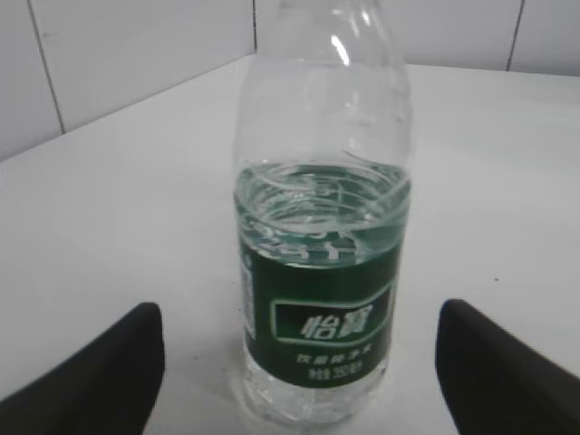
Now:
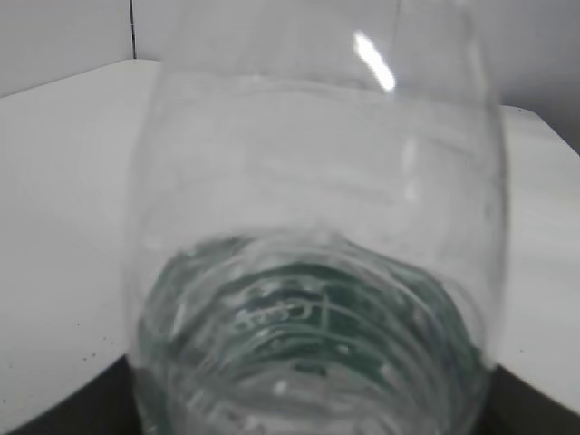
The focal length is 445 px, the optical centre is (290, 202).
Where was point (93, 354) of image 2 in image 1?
[227, 311]
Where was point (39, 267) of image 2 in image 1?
[183, 241]
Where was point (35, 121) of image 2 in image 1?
[171, 120]
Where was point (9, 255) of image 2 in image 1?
[161, 231]
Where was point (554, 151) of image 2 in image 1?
out of view
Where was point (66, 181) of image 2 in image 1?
[199, 171]
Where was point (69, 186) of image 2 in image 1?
[201, 175]
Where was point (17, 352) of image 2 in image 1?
[172, 305]
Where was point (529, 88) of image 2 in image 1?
out of view
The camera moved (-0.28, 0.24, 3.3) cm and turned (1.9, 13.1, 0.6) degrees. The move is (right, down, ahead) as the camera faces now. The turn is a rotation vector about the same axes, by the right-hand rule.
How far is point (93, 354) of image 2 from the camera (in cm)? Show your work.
In image 1: (227, 311)
Lens distortion: small
Without the rotation = (227, 311) rotated by (-1.9, -13.1, -0.6) degrees = (118, 335)
Disparity in x = 118 - 93 = 25 px
Pixels from centre = 118 - 290 = -172 px
Depth = (focal length * move right - pixels from centre * move ahead) / disparity = (445 * (-0.28) - (-172) * 3.3) / 25 = (-124.6 - (-567.6)) / 25 = 443 / 25 = 17.7 cm
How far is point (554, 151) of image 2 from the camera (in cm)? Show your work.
In image 1: out of view, so can't triangulate
Depth ≈ 43.9 cm
